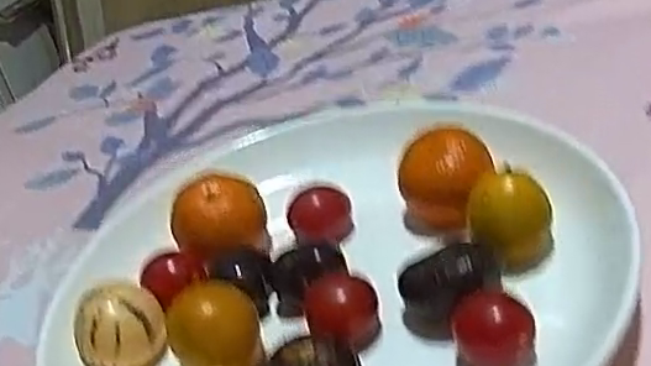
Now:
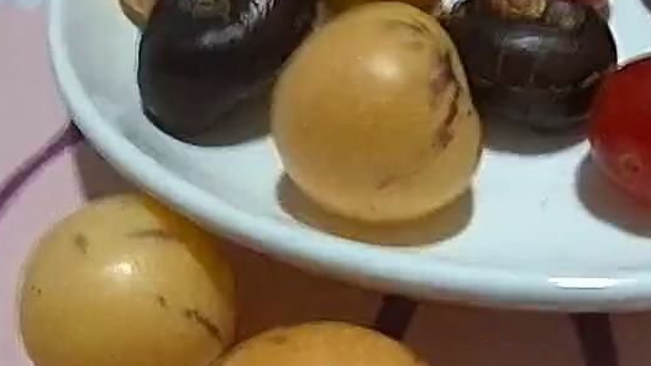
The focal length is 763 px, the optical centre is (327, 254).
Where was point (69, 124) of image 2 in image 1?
out of view
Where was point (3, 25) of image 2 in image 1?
[6, 358]
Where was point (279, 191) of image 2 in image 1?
out of view
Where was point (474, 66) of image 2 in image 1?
out of view
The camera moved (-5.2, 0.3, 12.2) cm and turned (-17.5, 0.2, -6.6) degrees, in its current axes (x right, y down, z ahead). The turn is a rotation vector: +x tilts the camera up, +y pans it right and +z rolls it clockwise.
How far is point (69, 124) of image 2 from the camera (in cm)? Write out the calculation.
Same point in image 1: out of view, so can't triangulate
Depth by eye ≈ 20.8 cm
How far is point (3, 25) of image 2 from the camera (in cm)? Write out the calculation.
Same point in image 1: (6, 358)
Lens distortion: too large to triangulate
Depth by eye ≈ 25.0 cm
